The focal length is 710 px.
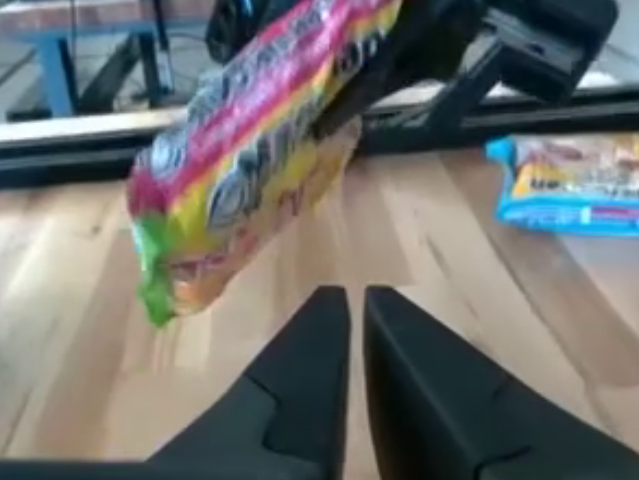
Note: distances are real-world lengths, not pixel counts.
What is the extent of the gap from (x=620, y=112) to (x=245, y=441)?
613mm

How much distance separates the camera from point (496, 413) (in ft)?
0.225

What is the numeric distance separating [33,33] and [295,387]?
64.29 inches

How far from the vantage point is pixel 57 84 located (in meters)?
1.590

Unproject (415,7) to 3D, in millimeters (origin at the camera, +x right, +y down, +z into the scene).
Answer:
(35, -86, 258)

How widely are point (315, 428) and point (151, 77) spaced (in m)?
2.855

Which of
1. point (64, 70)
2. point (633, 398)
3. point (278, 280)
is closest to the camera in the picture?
point (633, 398)

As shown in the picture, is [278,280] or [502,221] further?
[502,221]

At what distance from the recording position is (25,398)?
352mm

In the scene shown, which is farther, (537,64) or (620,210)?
(620,210)

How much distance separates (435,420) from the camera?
0.072 metres

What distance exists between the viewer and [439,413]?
0.070 m

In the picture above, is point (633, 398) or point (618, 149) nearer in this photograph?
point (633, 398)

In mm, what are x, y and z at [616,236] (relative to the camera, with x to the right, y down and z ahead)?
(187, -3, 453)

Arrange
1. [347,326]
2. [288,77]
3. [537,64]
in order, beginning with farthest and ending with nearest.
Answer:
[537,64]
[288,77]
[347,326]

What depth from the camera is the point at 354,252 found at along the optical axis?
45.9cm

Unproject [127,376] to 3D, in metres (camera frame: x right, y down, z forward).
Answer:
(-0.098, 0.069, 0.362)

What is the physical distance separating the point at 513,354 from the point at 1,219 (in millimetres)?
394

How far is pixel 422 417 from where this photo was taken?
76 millimetres

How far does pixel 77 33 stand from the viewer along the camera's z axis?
152.5 centimetres

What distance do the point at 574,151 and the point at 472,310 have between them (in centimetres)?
17.3

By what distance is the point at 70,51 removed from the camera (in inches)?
62.72
